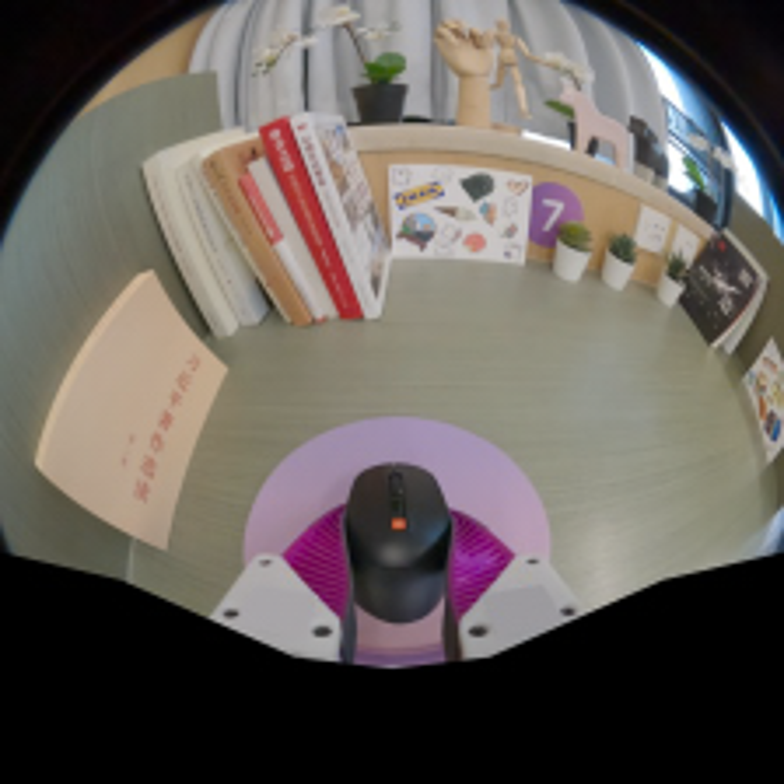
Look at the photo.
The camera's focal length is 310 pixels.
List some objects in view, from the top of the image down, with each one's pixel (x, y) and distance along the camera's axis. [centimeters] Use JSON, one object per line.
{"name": "red book", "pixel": [278, 162], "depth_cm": 20.2}
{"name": "brown book", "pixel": [225, 169], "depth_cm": 19.2}
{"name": "white book", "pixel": [341, 187], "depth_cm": 25.8}
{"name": "sticker sheet", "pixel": [439, 211], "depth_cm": 38.7}
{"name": "small potted succulent", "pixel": [621, 253], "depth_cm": 35.8}
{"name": "small potted succulent", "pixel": [572, 253], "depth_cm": 36.5}
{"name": "white book", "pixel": [236, 278], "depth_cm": 30.6}
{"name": "white book", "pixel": [320, 302], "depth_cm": 33.2}
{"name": "white book", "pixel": [211, 309], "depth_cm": 31.7}
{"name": "purple round mouse pad", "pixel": [470, 470], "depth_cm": 22.6}

